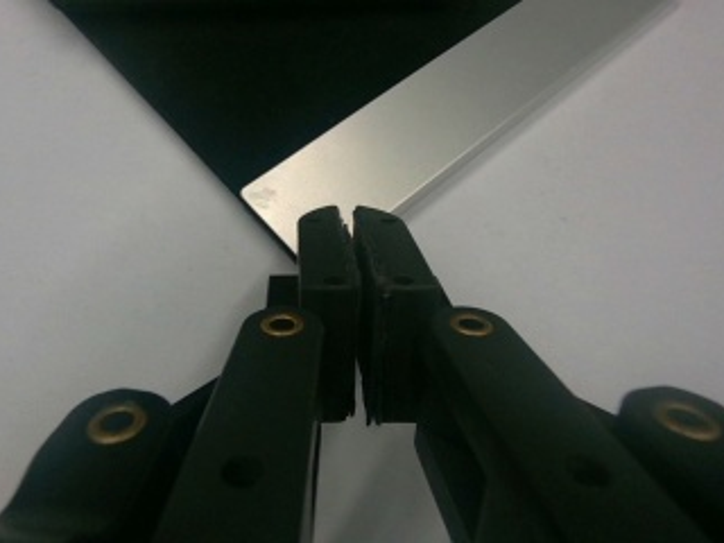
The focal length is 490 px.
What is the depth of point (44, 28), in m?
0.155
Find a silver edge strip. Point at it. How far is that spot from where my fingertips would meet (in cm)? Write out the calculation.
Where the fingertips would meet: pixel (359, 299), depth ~ 11.2 cm
Silver edge strip: pixel (446, 111), depth ~ 13.8 cm
Forward = object depth - fingertip depth = 13.8 - 11.2 = 2.6 cm
Right of the fingertips ~ 2.7 cm
Down from the fingertips ~ -5.2 cm
Total distance = sqrt(forward**2 + right**2 + down**2) = sqrt(2.6**2 + 2.7**2 + (-5.2)**2) = 6.4 cm
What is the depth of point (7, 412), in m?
0.103
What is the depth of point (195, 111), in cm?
13.8
